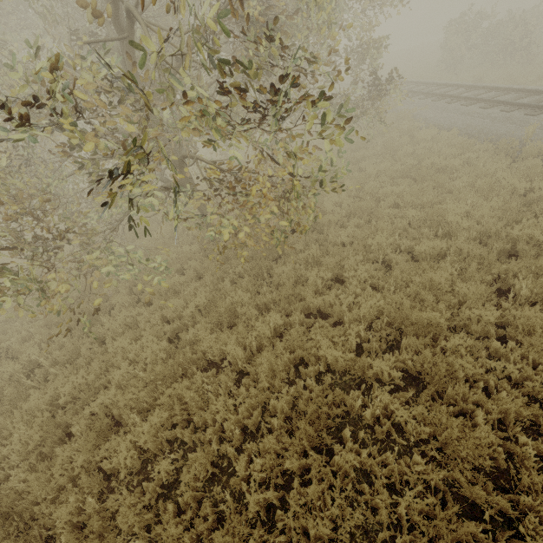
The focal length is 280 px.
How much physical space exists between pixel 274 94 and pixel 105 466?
17.7 ft

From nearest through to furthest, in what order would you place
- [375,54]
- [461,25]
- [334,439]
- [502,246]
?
[334,439], [502,246], [375,54], [461,25]

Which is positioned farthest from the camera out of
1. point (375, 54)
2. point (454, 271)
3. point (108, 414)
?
point (375, 54)

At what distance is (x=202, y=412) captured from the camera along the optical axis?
460 cm

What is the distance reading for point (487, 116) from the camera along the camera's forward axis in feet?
36.7

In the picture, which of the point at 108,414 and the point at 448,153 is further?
the point at 448,153

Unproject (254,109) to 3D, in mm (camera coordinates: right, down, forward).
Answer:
(-194, -1845, 3187)

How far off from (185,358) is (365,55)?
40.8ft

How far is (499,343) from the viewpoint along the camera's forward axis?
446 cm

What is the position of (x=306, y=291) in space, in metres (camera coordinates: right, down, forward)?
(0.77, 0.43, 6.11)

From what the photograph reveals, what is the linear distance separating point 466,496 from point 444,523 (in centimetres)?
89

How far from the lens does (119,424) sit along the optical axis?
5.09 metres

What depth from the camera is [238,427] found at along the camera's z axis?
14.7 feet

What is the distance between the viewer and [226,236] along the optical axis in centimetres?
473

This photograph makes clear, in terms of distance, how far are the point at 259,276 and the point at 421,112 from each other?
12.8 metres

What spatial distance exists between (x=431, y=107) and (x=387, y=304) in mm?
13249

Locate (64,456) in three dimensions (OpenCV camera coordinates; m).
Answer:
(-3.32, 2.97, 4.40)

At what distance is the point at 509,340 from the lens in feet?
14.6

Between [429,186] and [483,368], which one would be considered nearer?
[483,368]

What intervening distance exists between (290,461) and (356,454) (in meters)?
0.97

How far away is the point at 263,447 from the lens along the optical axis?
169 inches

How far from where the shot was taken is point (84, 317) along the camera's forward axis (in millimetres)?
5079

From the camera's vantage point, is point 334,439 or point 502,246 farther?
point 502,246
